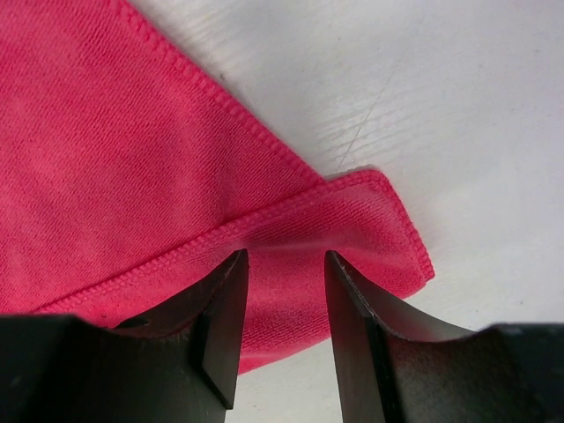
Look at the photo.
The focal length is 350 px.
Fingertips to the pink towel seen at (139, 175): how far?
=> 3 inches.
